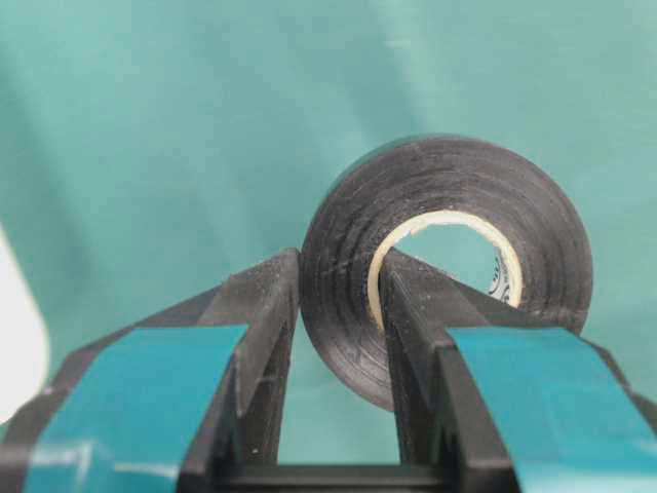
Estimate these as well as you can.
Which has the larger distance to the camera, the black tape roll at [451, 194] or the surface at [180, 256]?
The surface at [180, 256].

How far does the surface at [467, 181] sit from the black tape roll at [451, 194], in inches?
0.2 in.

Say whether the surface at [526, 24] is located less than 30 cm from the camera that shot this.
Yes.

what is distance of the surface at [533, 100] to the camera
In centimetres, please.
23.7 cm.

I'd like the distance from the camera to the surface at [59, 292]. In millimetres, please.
261 mm.

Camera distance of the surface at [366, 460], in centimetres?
27.0 cm.

